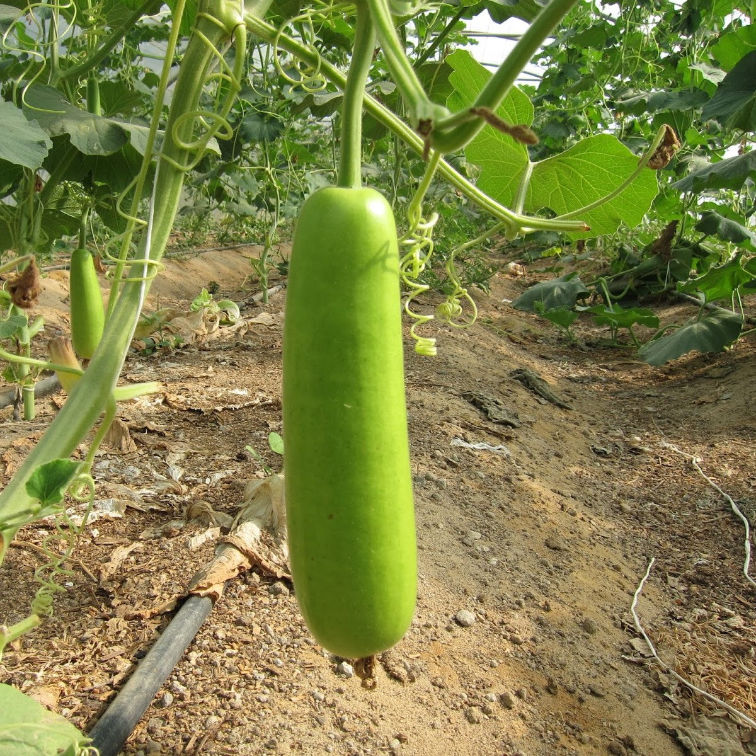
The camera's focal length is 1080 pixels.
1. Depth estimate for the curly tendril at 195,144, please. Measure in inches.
26.1 inches.
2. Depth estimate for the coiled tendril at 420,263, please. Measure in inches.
27.8 inches.
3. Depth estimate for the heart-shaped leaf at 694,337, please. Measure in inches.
84.7 inches.
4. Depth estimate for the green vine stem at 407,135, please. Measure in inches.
27.3 inches.
